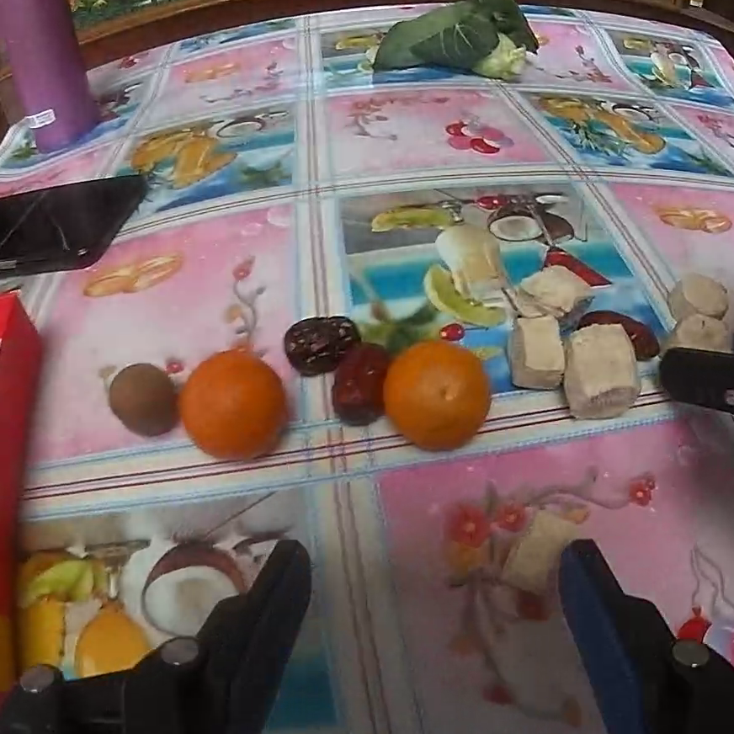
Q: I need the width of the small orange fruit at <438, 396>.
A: 3.0cm.
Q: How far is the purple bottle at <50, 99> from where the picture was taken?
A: 26.5cm.
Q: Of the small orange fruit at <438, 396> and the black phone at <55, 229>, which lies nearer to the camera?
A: The small orange fruit.
